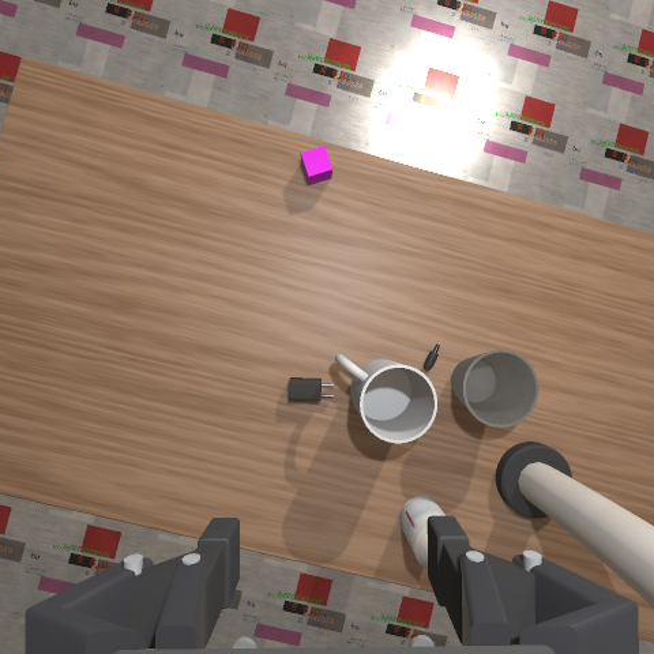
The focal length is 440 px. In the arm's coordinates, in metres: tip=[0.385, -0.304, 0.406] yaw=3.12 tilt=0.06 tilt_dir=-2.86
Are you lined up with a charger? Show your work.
Charger: at (307, 388)
Where the gripper would land: (317, 394)
Offset right in the picture ≈ -0.012 m
Offset up in the picture ≈ 0.007 m
Picture right, in the arm's axes = (cos(yaw), sin(yaw)) = (cos(3.12), sin(3.12)) = (-1.000, 0.022)
Picture up, in the arm's axes = (-sin(yaw), cos(yaw)) = (-0.022, -1.000)
Move = offset right × picture right + offset up × picture up = -0.012 × (-1.000, 0.022) + 0.007 × (-0.022, -1.000) = (0.012, -0.007) m
Target = tip + move = (0.385, -0.304) + (0.012, -0.007) = (0.397, -0.311) m
Distance to move = √(0.012² + (-0.007)²) = 0.014 m
Lined up (within 0.02 m)? 0.014 < 0.02, so yes
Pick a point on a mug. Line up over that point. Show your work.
Mug: at (391, 398)
Where the gripper would land: (317, 394)
Offset right in the picture ≈ 0.091 m
Offset up in the picture ≈ -0.008 m
Picture right, in the arm's axes = (cos(yaw), sin(yaw)) = (cos(3.12), sin(3.12)) = (-1.000, 0.022)
Picture up, in the arm's axes = (-sin(yaw), cos(yaw)) = (-0.022, -1.000)
Move = offset right × picture right + offset up × picture up = 0.091 × (-1.000, 0.022) + (-0.008) × (-0.022, -1.000) = (-0.091, 0.010) m
Target = tip + move = (0.385, -0.304) + (-0.091, 0.010) = (0.294, -0.294) m
Distance to move = √((-0.091)² + 0.010²) = 0.092 m
Already lined up (within 0.02 m)? 0.092 ≥ 0.02, so no
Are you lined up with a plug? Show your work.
Plug: at (431, 359)
Where the gripper would land: (317, 394)
Offset right in the picture ≈ 0.139 m
Offset up in the picture ≈ 0.041 m
Picture right, in the arm's axes = (cos(yaw), sin(yaw)) = (cos(3.12), sin(3.12)) = (-1.000, 0.022)
Picture up, in the arm's axes = (-sin(yaw), cos(yaw)) = (-0.022, -1.000)
Move = offset right × picture right + offset up × picture up = 0.139 × (-1.000, 0.022) + 0.041 × (-0.022, -1.000) = (-0.140, -0.038) m
Target = tip + move = (0.385, -0.304) + (-0.140, -0.038) = (0.245, -0.342) m
Distance to move = √((-0.140)² + (-0.038)²) = 0.145 m
Lined up (within 0.02 m)? 0.145 ≥ 0.02, so no
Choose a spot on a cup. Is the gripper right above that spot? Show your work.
Cup: at (496, 387)
Where the gripper would land: (317, 394)
Offset right in the picture ≈ 0.223 m
Offset up in the picture ≈ 0.005 m
Picture right, in the arm's axes = (cos(yaw), sin(yaw)) = (cos(3.12), sin(3.12)) = (-1.000, 0.022)
Picture up, in the arm's axes = (-sin(yaw), cos(yaw)) = (-0.022, -1.000)
Move = offset right × picture right + offset up × picture up = 0.223 × (-1.000, 0.022) + 0.005 × (-0.022, -1.000) = (-0.223, 0.000) m
Target = tip + move = (0.385, -0.304) + (-0.223, 0.000) = (0.162, -0.304) m
Distance to move = √((-0.223)² + 0.000²) = 0.223 m
Lined up (within 0.02 m)? 0.223 ≥ 0.02, so no
